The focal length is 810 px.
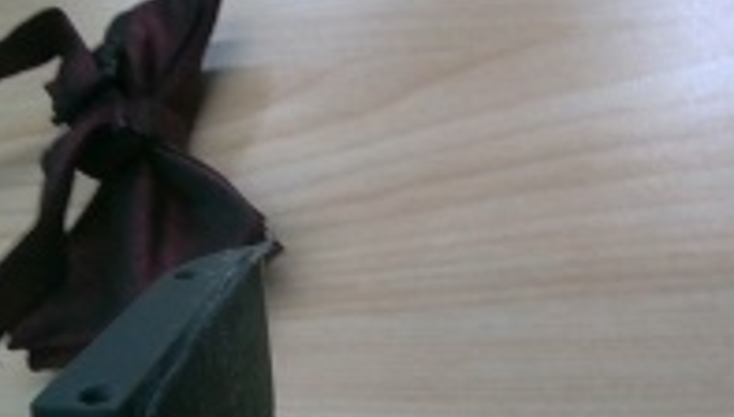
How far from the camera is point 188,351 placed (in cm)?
8.0

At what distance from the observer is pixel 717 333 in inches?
5.38

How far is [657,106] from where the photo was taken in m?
0.179

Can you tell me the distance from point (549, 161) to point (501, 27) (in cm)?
5.5

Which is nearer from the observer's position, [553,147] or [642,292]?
[642,292]

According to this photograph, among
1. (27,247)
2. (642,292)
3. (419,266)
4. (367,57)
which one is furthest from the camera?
(367,57)

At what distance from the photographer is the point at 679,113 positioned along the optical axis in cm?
17.6

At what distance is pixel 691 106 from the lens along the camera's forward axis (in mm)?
176

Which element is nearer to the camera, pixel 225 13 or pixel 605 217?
pixel 605 217

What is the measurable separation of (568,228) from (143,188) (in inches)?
3.74

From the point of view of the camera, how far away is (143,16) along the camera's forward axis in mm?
234

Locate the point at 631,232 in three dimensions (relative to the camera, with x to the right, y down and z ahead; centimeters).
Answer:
(5.3, 0.5, 15.8)

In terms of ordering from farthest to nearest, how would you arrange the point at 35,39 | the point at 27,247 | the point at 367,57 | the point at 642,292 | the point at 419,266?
the point at 35,39, the point at 367,57, the point at 27,247, the point at 419,266, the point at 642,292

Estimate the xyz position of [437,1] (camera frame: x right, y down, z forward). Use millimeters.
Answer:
(21, -59, 236)

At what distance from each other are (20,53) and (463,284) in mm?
161

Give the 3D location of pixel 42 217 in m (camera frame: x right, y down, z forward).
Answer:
(-0.073, 0.003, 0.199)

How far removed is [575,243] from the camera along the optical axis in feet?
0.526

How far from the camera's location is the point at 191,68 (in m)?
0.232

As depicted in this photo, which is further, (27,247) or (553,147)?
(27,247)

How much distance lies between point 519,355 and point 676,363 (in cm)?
2.8

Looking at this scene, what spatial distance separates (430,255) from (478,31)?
0.255ft

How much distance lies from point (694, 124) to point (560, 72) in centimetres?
3.8

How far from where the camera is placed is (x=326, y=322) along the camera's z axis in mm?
167
